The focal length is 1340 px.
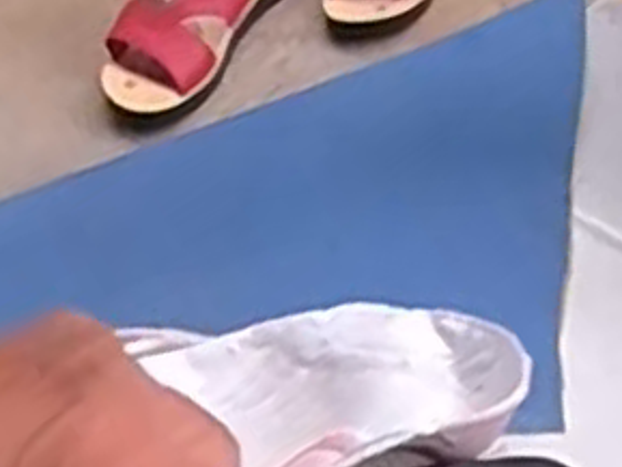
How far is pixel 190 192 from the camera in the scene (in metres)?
0.973

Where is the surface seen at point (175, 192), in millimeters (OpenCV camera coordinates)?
(-96, -30, 973)

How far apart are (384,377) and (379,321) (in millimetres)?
24

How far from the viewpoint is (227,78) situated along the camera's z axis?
1069 mm

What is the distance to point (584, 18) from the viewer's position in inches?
37.56

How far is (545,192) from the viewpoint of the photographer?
3.074ft

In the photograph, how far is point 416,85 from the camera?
0.967 metres

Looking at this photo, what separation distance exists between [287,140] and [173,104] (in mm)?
108

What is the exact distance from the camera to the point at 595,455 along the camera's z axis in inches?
33.96

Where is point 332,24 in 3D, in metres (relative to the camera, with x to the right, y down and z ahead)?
(0.017, -0.167, 1.069)

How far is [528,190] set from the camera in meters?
0.941

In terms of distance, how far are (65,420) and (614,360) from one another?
617 mm

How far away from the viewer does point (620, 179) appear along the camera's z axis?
920 millimetres

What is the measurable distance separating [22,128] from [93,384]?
752 millimetres

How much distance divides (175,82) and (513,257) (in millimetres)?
296

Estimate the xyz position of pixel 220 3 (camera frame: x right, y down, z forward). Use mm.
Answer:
(-71, -180, 1050)

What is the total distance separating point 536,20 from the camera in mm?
955
